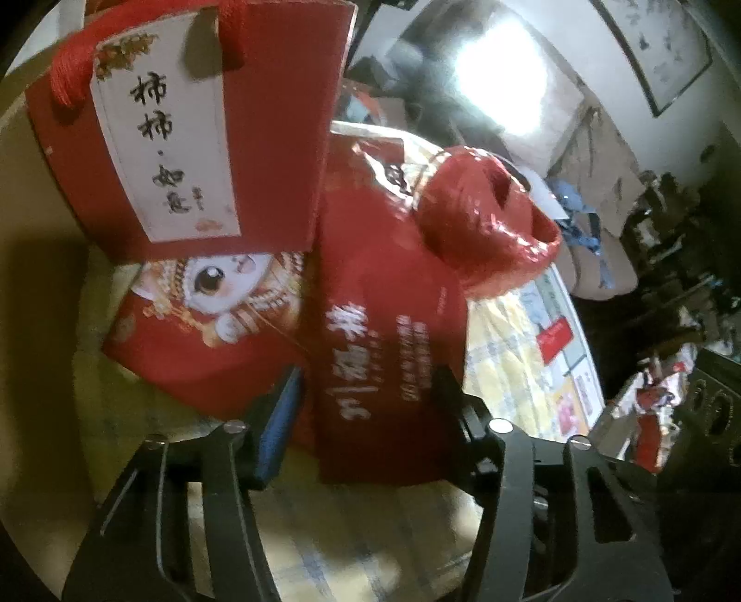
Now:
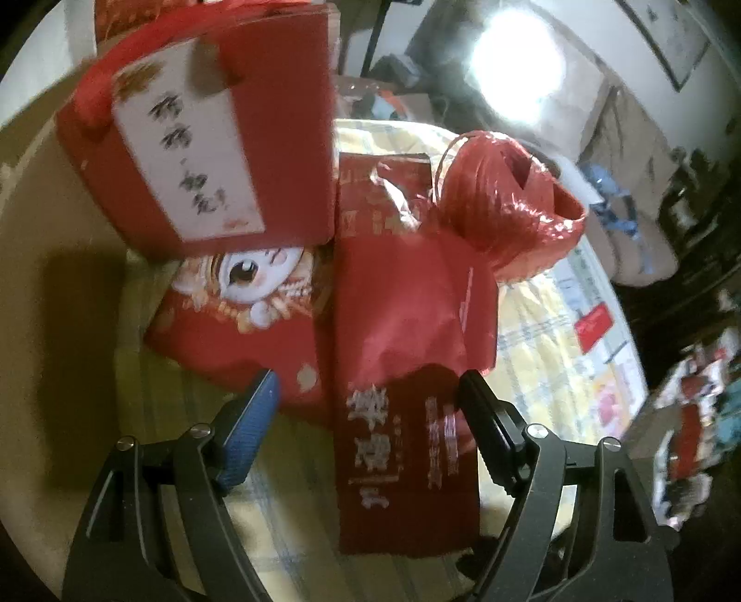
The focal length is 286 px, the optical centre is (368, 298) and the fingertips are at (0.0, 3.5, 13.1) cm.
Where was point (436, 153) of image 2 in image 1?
[412, 163]
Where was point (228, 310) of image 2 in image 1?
[192, 321]
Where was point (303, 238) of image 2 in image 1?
[279, 246]
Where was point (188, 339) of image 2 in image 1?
[150, 350]
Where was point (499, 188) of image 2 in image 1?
[480, 207]
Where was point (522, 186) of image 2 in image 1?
[501, 207]
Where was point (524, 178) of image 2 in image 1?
[504, 198]
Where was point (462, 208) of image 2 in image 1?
[440, 225]
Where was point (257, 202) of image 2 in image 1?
[235, 204]
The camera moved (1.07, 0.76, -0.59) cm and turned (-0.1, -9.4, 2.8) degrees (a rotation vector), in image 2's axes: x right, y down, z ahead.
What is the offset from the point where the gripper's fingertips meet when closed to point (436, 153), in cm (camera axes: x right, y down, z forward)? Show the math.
In image 1: (412, 163)
Lens distortion: too large to triangulate
Depth by eye ≈ 25.9 cm
Right of the camera ≈ 6.9 cm
Down from the camera ≈ -14.7 cm
From the fingertips = (right, down, depth) − fingertips = (6.9, -14.7, 25.9) − (0.0, 3.5, 13.1) = (6.9, -18.2, 12.8) cm
If I closed now, would that point be between the fingertips? no
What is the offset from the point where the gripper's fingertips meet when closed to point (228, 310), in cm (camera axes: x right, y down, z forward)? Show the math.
In image 1: (192, 321)
Lens distortion: too large to triangulate
Depth by eye ≈ 13.6 cm
Right of the camera ≈ -7.3 cm
Down from the camera ≈ 0.6 cm
From the fingertips = (right, down, depth) − fingertips = (-7.3, 0.6, 13.6) − (0.0, 3.5, 13.1) = (-7.3, -2.9, 0.5) cm
If I closed now, would that point be between the fingertips? no
